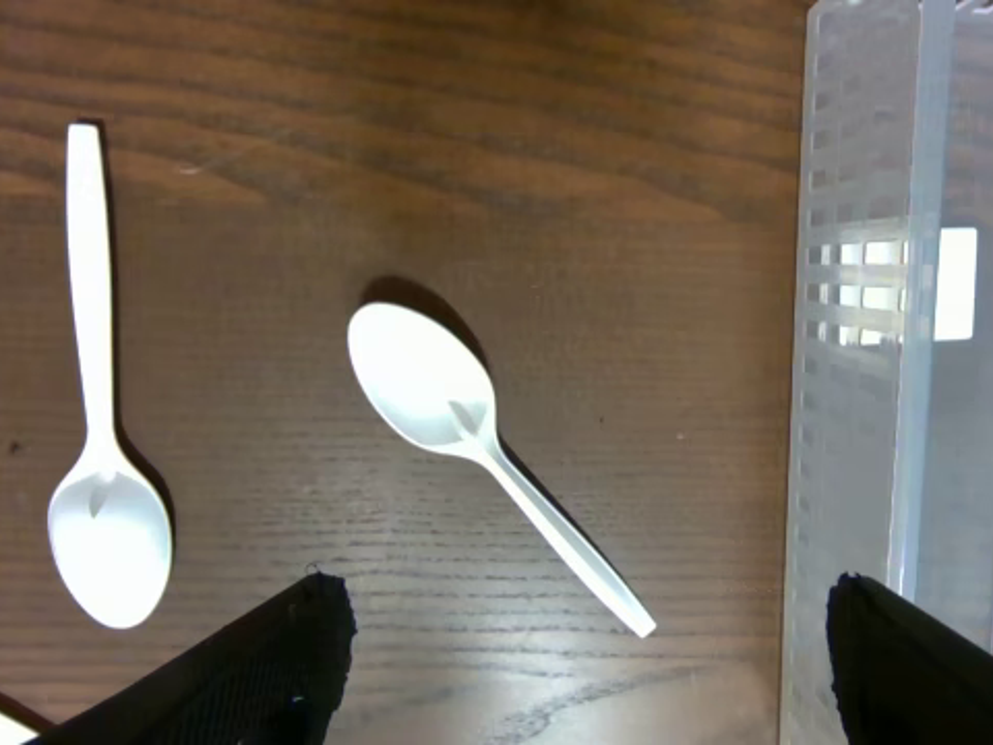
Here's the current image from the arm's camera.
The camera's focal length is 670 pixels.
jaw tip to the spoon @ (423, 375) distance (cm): 15.3
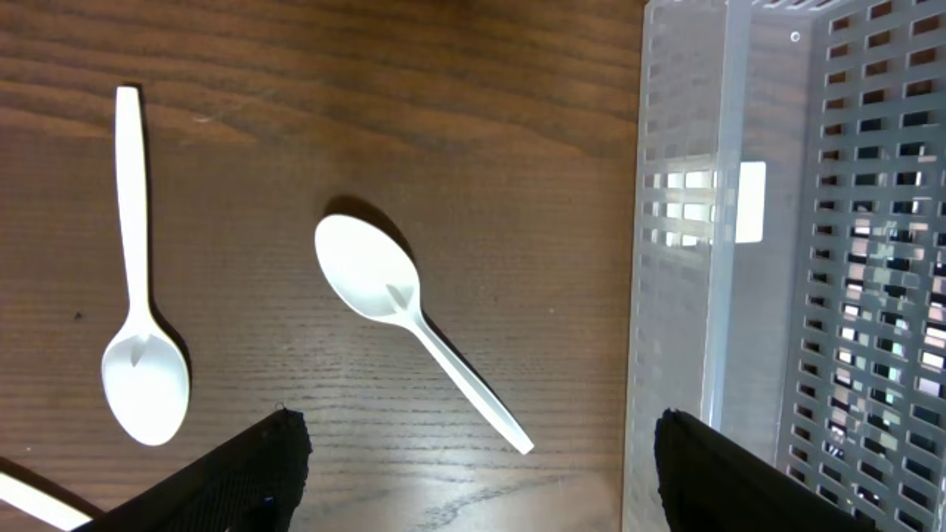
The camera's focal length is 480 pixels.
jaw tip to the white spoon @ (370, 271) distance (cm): 14.9
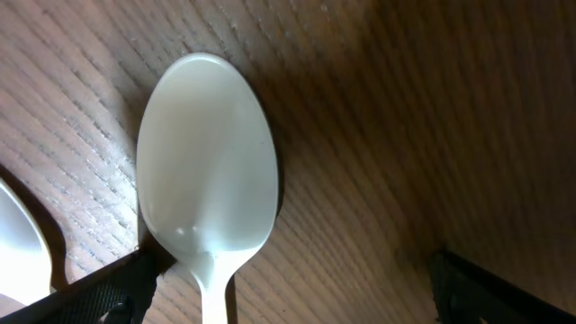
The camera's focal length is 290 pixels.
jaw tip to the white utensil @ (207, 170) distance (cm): 4.1
